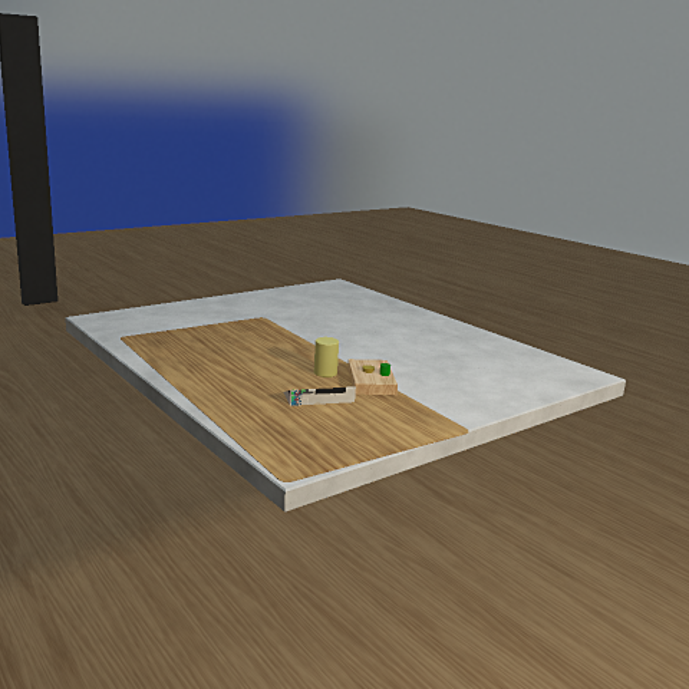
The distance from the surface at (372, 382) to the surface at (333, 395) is 7 cm.
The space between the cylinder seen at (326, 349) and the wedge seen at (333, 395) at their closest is 5 cm.
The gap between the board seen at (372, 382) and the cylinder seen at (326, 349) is 2 cm.
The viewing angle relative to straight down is 71°.
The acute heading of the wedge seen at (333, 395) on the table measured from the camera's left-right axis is 16°.
